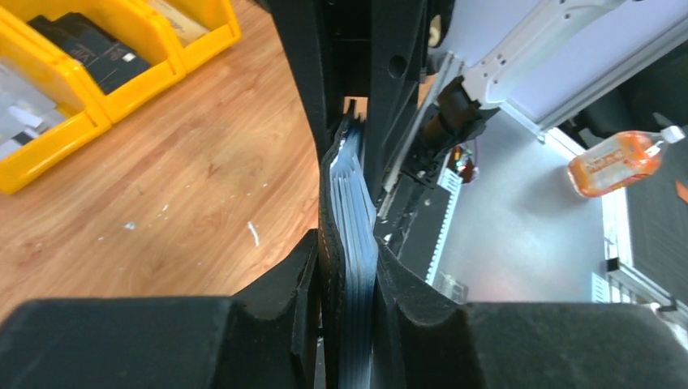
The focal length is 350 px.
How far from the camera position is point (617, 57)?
694mm

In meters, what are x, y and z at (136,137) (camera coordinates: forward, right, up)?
(0.430, -0.264, 0.075)

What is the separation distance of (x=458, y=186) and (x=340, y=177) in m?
0.555

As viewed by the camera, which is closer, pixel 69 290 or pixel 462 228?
pixel 69 290

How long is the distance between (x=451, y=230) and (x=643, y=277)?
0.494m

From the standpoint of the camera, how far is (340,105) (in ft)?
0.582

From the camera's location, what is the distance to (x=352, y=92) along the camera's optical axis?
188mm

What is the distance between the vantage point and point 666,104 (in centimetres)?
202.8

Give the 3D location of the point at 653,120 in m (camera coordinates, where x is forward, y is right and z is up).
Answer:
(1.917, 1.681, 0.432)

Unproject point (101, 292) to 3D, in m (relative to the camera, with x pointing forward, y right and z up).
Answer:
(0.348, -0.251, -0.095)

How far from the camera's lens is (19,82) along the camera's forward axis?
391 mm

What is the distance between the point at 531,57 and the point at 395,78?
386 mm

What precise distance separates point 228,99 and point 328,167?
0.441m

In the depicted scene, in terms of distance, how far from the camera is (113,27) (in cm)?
44.9

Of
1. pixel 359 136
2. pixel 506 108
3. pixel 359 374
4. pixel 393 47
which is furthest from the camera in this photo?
pixel 506 108

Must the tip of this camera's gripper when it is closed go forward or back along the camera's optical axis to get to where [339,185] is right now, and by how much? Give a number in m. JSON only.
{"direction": "back", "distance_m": 0.030}

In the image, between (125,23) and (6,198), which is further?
(125,23)

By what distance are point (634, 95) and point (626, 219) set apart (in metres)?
1.880

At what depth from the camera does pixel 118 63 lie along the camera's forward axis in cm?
43.2

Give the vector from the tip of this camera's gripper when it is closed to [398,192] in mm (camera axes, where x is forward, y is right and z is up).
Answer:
(424, 80, 28)

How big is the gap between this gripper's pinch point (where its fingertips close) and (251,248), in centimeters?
31.1

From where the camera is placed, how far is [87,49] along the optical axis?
0.426 meters

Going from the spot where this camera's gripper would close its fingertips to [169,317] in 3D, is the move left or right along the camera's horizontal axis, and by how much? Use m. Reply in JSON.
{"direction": "left", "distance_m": 0.017}

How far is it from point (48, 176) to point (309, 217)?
0.969 ft

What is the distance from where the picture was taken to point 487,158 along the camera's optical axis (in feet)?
2.354

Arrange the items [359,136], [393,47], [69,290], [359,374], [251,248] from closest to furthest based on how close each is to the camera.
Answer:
[359,374] → [393,47] → [359,136] → [69,290] → [251,248]

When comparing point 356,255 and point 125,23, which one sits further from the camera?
point 125,23
